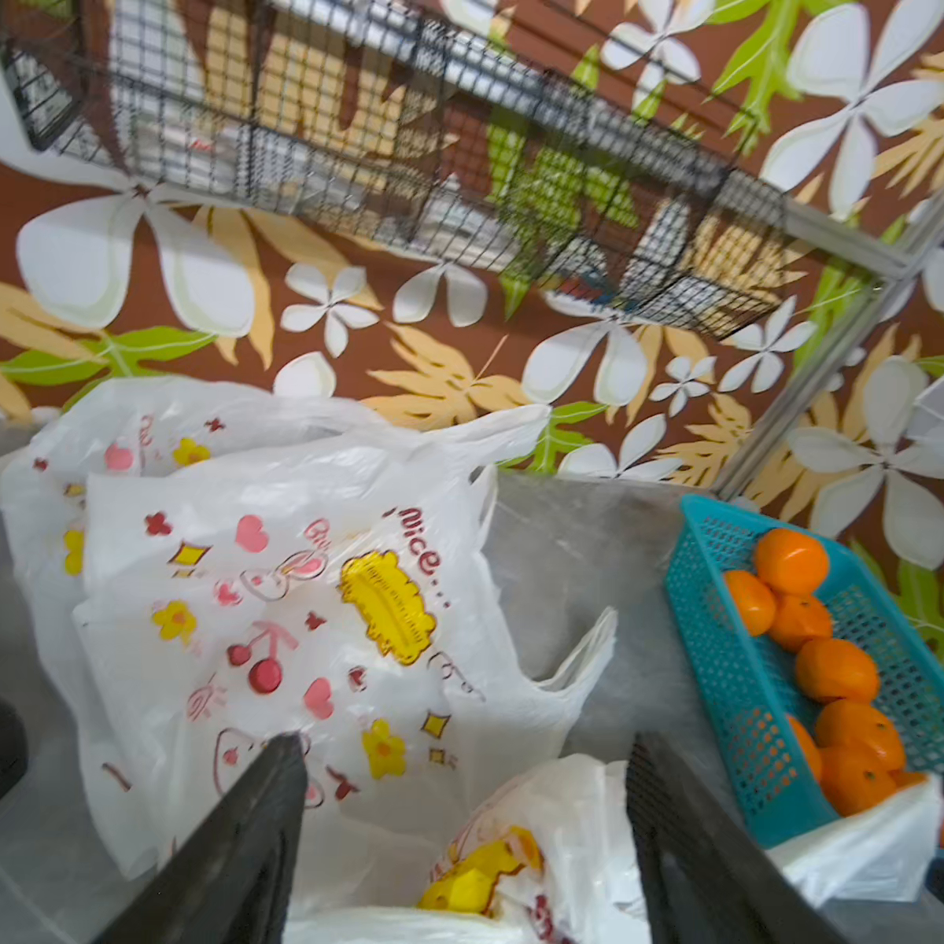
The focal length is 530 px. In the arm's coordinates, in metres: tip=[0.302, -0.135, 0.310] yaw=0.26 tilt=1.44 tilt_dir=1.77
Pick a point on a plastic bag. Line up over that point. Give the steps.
Plastic bag: at (292, 601)
Where the gripper would land: below the image
Offset right in the image: about -0.045 m
Offset up in the image: about 0.246 m
Image right, in the arm's axes = (cos(yaw), sin(yaw)) = (cos(0.26), sin(0.26)) = (0.966, 0.257)
Image up, in the arm's axes = (-sin(yaw), cos(yaw)) = (-0.257, 0.966)
Move = offset right * image right + offset up * image up = -0.045 * (0.966, 0.257) + 0.246 * (-0.257, 0.966) = (-0.107, 0.226) m
Goal = tip + move = (0.302, -0.135) + (-0.107, 0.226) = (0.195, 0.091) m
Distance to move = sqrt((-0.107)^2 + 0.226^2) = 0.250 m
Lined up to begin with (within 0.02 m)? 0.250 >= 0.02, so no
